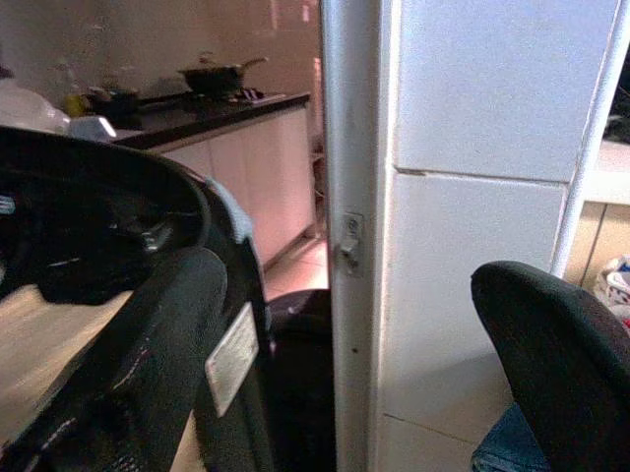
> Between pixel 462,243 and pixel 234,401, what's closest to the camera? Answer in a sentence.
Looking at pixel 462,243 and pixel 234,401, the camera sits closer to pixel 234,401.
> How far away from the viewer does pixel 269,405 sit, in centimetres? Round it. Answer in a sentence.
The depth at pixel 269,405 is 31 cm.
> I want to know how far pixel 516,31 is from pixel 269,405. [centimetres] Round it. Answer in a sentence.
As the crow flies, pixel 516,31 to pixel 269,405 is 31 cm.
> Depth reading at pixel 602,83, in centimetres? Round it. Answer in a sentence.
The camera's distance to pixel 602,83 comes out to 24 cm.
